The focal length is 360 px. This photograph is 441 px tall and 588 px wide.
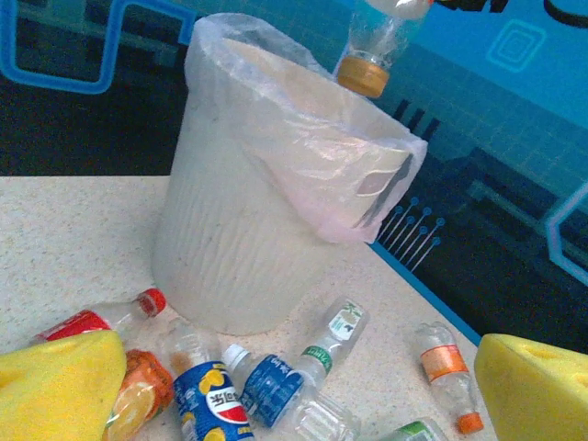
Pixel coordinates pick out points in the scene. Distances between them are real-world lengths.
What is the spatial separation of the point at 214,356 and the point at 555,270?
607 millimetres

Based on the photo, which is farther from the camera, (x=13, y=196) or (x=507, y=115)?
(x=507, y=115)

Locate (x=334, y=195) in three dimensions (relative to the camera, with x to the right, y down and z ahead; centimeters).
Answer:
(3.7, -2.2, 32.4)

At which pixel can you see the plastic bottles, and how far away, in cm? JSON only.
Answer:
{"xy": [271, 387], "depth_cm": 35.9}

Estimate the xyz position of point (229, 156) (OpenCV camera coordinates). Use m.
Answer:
(-0.060, -0.059, 0.333)

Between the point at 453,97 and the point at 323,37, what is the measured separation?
0.957ft

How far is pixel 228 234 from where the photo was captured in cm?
37.2

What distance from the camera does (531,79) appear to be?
63.2 centimetres

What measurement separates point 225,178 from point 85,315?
0.183m

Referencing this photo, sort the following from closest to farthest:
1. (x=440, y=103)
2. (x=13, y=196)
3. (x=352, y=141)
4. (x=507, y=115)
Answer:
(x=352, y=141), (x=13, y=196), (x=507, y=115), (x=440, y=103)

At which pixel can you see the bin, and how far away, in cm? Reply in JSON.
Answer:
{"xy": [221, 239], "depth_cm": 37.8}

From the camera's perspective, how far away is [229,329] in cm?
45.3

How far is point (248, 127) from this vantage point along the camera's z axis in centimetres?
30.4

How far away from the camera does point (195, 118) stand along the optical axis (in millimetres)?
356

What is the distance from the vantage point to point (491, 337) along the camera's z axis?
0.285 feet

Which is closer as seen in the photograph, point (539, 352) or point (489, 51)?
point (539, 352)

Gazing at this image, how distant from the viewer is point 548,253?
63.7 cm

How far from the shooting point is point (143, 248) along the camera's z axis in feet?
1.694

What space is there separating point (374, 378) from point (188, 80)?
450mm
